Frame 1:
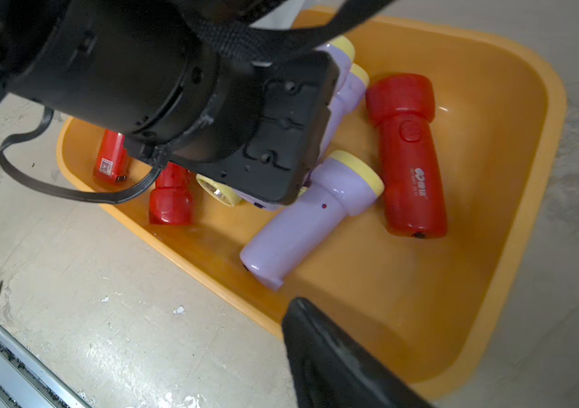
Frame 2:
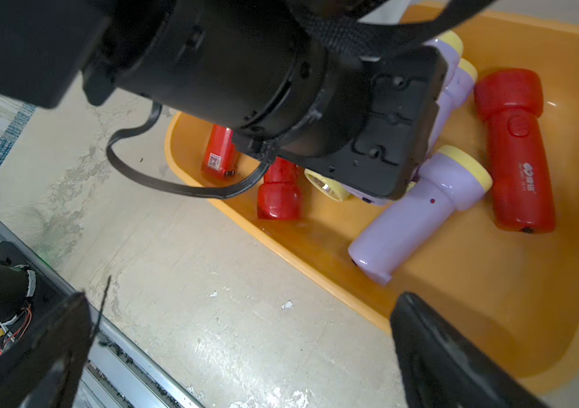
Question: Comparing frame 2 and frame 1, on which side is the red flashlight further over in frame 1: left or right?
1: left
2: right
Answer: 1

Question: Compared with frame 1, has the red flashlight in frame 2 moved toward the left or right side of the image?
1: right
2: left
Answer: 1

